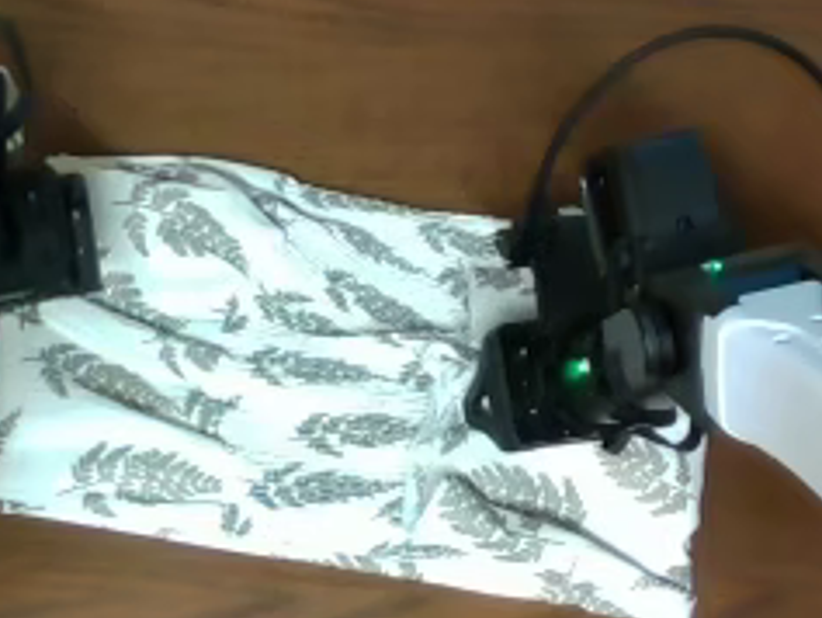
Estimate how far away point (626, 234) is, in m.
0.76
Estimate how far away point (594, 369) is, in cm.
79.1
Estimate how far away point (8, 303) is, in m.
0.83
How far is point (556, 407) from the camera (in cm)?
83.2
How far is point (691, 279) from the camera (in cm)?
67.6
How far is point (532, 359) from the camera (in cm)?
83.6
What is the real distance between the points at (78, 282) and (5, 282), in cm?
3.9
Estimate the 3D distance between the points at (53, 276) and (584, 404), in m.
0.28
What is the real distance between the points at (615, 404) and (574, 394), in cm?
2.7
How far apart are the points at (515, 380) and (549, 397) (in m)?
0.02
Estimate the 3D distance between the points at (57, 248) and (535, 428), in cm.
26.6
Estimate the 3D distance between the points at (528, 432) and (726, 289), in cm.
18.4
